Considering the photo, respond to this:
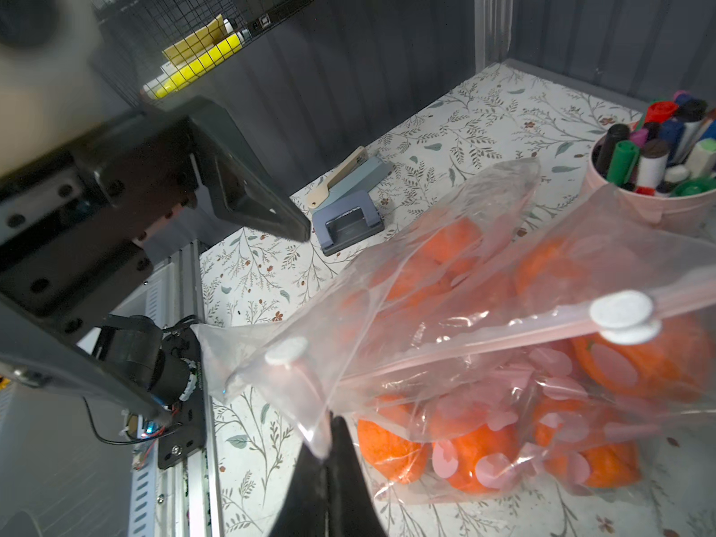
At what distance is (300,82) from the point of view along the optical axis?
20.88 inches

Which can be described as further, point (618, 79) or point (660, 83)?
point (618, 79)

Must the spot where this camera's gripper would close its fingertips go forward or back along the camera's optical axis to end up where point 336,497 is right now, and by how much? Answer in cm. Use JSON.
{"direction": "back", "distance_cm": 3.1}

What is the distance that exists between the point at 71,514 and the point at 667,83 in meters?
0.988

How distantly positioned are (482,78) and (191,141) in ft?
2.066

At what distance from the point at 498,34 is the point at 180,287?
775mm

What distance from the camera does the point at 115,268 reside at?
13.3 centimetres

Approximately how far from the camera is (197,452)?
1.250 ft

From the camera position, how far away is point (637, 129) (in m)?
0.266

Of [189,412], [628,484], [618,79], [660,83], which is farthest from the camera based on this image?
[618,79]

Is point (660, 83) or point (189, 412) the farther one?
point (660, 83)

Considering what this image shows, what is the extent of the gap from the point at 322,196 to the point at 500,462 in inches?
16.19

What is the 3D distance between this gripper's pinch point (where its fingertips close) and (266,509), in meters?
0.316

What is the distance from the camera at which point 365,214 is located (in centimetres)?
46.6

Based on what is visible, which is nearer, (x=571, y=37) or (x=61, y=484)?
(x=61, y=484)

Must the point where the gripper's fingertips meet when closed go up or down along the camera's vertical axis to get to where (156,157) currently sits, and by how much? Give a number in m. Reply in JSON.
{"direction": "up", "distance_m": 0.098}

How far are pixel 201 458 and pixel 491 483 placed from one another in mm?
345

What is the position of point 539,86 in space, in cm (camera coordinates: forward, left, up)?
(54.1, -30.7, 29.2)

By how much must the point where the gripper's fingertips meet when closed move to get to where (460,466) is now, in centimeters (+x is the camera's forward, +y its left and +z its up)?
(13.5, -8.2, -8.6)

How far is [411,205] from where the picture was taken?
1.613 feet

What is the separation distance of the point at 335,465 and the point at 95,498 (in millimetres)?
538

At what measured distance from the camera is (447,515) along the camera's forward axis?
0.925 feet

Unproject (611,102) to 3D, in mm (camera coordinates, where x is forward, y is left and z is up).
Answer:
(473, -367, 228)

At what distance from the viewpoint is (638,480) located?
241 mm

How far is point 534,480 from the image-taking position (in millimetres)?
278

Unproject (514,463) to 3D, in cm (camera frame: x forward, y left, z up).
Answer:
(22.4, -10.8, -12.7)

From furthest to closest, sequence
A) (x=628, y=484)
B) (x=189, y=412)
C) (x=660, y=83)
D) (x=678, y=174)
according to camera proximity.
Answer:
1. (x=660, y=83)
2. (x=189, y=412)
3. (x=678, y=174)
4. (x=628, y=484)
